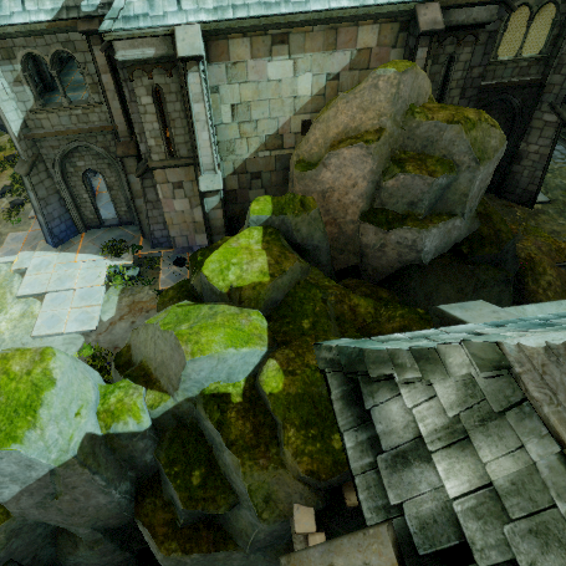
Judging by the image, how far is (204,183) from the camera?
13.6 m

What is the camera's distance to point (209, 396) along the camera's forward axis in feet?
27.6

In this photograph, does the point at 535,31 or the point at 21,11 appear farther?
the point at 535,31

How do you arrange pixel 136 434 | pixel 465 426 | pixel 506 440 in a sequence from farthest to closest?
pixel 136 434 → pixel 465 426 → pixel 506 440

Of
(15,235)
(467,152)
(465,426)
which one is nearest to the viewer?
(465,426)

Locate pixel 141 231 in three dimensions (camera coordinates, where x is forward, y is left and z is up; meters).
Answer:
(17.20, 6.35, 2.27)

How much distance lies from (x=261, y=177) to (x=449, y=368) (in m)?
12.6

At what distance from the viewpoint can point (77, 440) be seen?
23.6 ft

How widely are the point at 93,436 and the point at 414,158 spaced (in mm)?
10757

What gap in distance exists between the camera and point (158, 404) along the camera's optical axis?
857 cm

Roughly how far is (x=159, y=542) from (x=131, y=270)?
1059 centimetres

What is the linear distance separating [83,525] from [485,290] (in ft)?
41.4

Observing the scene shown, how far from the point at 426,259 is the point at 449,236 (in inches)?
42.3

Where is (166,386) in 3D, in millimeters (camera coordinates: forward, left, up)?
(8733, 2629, -2291)

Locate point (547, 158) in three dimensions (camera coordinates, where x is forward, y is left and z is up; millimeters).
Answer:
(17957, -11324, 5384)

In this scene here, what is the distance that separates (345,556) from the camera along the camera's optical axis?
3.39 metres

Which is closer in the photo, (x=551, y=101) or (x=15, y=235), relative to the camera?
(x=551, y=101)

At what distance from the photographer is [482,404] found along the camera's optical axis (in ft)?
10.4

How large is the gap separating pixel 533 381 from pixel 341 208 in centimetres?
1002

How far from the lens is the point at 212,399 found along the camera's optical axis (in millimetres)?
8352

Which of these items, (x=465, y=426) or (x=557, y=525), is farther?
(x=465, y=426)

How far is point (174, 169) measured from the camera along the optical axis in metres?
14.1

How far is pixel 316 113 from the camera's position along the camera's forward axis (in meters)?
13.6
